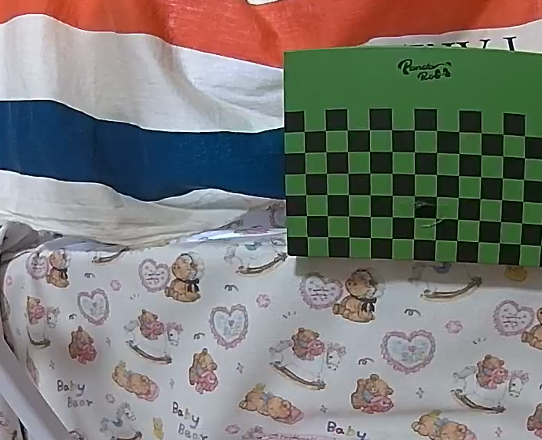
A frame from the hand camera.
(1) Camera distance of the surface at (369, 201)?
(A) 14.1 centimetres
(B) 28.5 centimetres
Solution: B
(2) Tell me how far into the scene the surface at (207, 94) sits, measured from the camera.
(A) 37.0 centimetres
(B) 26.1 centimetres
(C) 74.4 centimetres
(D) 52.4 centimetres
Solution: A
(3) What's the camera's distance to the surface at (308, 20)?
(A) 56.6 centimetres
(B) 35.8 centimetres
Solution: B
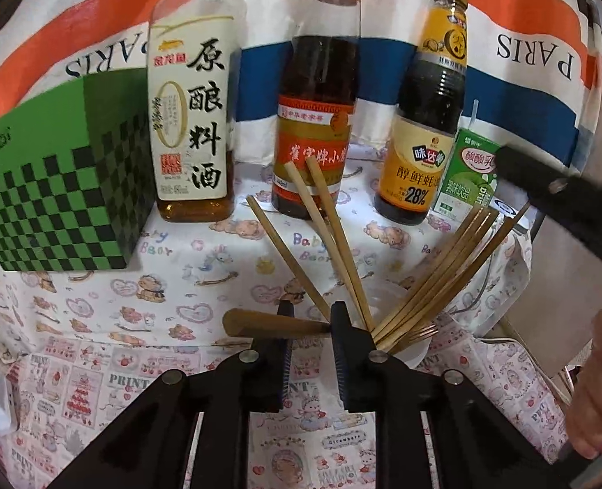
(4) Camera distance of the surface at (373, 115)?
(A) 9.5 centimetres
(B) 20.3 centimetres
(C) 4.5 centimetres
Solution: B
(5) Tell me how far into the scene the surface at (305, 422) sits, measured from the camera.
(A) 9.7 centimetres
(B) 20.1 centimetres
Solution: B
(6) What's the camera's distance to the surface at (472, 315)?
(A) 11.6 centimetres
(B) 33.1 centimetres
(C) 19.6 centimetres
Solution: B
